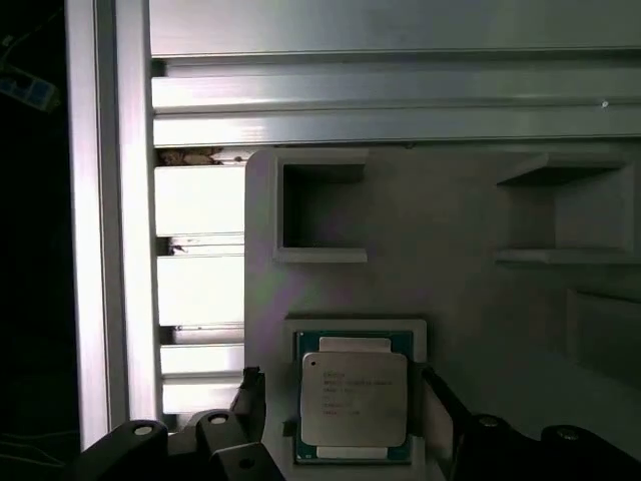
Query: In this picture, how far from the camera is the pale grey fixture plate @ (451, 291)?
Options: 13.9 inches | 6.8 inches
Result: 6.8 inches
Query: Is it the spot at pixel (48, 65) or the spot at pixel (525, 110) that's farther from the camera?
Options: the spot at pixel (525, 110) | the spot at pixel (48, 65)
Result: the spot at pixel (48, 65)
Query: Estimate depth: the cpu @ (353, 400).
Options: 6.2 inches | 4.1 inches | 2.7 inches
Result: 6.2 inches
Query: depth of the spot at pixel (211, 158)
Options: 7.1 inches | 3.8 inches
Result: 7.1 inches
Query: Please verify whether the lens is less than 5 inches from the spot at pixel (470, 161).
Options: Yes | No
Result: No
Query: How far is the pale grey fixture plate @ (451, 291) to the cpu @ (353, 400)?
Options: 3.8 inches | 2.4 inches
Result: 2.4 inches
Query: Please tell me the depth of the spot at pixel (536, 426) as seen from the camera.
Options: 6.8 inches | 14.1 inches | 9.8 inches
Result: 6.8 inches
